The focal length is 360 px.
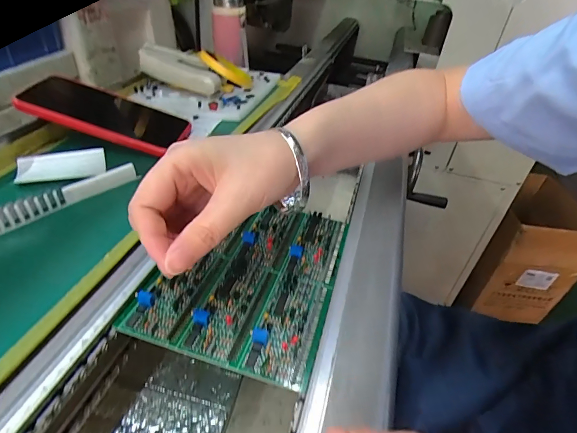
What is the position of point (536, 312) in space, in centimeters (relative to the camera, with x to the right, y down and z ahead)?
(79.8, 31.0, 117.3)

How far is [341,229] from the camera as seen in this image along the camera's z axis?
33.1 cm

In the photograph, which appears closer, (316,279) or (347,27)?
(316,279)

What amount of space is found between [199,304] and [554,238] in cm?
109.8

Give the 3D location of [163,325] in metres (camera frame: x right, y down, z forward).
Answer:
(-0.081, 0.070, 0.236)

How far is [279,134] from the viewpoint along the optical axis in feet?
0.74

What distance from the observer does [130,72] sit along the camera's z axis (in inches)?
23.97

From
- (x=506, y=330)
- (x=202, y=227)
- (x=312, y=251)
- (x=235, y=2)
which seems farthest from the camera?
(x=235, y=2)

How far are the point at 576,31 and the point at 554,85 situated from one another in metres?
0.04

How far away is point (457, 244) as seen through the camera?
969 mm

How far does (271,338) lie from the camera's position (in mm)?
233

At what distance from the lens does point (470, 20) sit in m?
0.71

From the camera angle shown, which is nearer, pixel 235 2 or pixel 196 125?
pixel 196 125

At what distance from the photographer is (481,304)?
116.5 centimetres

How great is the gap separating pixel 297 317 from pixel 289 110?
37.3 cm

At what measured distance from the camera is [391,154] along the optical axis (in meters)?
0.33

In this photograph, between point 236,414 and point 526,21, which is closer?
point 236,414

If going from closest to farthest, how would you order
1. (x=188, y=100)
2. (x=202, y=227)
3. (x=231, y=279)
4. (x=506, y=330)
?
(x=202, y=227) < (x=231, y=279) < (x=506, y=330) < (x=188, y=100)

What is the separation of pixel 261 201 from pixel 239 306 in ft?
0.27

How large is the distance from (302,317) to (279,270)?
0.158 ft

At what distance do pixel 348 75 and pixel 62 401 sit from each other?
1.04 meters

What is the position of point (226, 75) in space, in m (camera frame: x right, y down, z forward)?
(-0.084, -0.192, 0.497)

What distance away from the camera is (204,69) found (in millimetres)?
480
